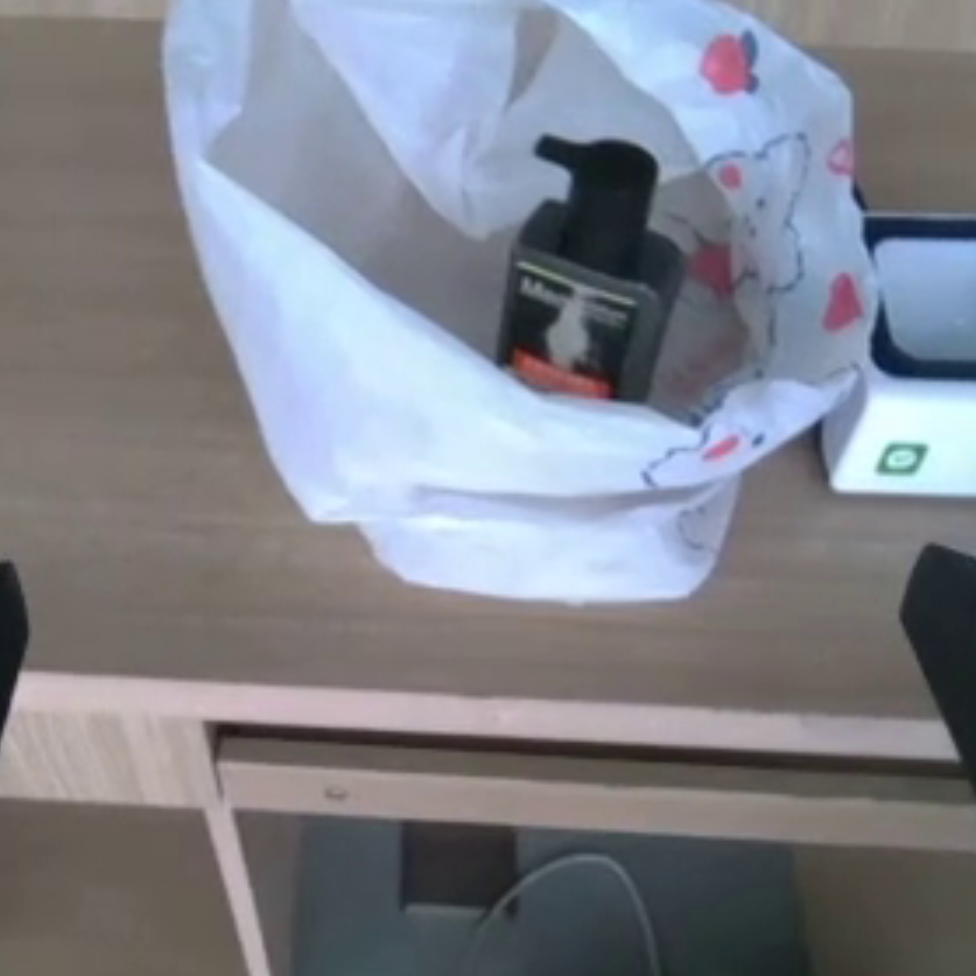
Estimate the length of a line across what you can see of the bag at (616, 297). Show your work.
Physical size: about 25.5 cm
Edges: (211, 297), (872, 297)
Size in the image = 872 - 211 = 661 px
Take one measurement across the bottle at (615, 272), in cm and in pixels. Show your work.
Physical size: about 6.1 cm
Edges: (516, 250), (677, 286)
Size in the image = sqrt((677 - 516)^2 + (286 - 250)^2) = 165 px
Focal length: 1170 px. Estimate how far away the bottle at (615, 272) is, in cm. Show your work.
Distance from the camera = focal length * physical size / size in the image = 1170 * 6.1 / 165 = 43.3 cm
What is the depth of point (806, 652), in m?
0.456
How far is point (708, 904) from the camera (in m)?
1.132
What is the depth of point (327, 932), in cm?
112.1
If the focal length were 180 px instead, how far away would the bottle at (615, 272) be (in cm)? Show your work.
Distance from the camera = focal length * physical size / size in the image = 180 * 6.1 / 165 = 6.7 cm
